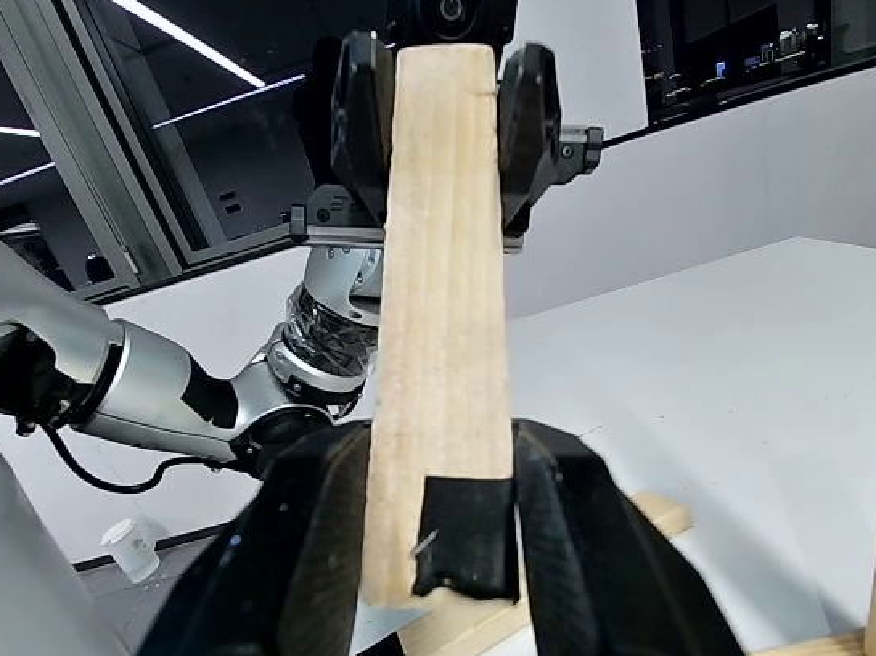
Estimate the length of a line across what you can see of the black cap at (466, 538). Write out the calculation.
Physical size ≈ 2.2 cm
Edges: (466, 478), (466, 595)
Size in the image = 595 - 478 = 117 px
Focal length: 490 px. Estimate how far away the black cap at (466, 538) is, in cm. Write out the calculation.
Distance from the camera = focal length × physical size / size in the image = 490 × 2.2 / 117 = 9.2 cm
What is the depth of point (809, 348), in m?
0.509
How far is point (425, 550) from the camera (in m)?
0.091
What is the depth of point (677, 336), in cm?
62.0
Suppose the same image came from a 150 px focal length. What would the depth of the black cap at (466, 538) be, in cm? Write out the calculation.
Distance from the camera = focal length × physical size / size in the image = 150 × 2.2 / 117 = 2.8 cm
